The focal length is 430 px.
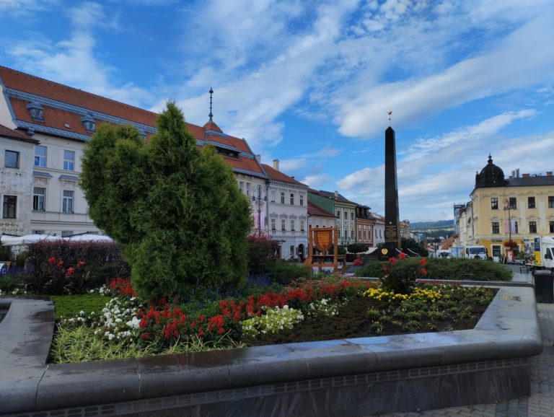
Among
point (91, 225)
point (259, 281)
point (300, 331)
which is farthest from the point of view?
point (91, 225)

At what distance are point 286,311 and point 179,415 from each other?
3256 millimetres

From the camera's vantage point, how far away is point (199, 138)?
164 ft

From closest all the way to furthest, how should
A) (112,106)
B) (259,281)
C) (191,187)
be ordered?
(191,187), (259,281), (112,106)

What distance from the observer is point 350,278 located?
12641 mm

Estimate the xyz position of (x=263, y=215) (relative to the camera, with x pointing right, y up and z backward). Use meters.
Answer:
(-1.66, -0.85, -53.88)

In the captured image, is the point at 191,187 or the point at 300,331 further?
the point at 191,187

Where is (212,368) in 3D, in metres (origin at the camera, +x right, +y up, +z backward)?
(-0.56, -1.40, -3.79)

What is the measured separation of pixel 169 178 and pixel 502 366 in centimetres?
565

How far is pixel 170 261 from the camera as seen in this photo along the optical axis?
7207mm

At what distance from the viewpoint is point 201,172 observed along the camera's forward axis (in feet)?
25.4

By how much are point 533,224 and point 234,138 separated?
48684 millimetres

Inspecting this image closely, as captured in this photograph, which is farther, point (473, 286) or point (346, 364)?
point (473, 286)

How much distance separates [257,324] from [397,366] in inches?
89.2

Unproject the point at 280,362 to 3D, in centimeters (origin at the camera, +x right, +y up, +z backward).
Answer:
(3, -141, -398)

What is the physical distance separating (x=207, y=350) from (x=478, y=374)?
9.92 ft

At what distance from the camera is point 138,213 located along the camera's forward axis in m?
7.50

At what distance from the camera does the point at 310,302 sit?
7996 mm

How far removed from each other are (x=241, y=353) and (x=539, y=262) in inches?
1355

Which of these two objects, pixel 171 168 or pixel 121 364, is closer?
pixel 121 364

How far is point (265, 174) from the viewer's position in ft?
180

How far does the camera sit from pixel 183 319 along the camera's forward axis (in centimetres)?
546

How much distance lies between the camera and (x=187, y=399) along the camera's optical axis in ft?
12.2
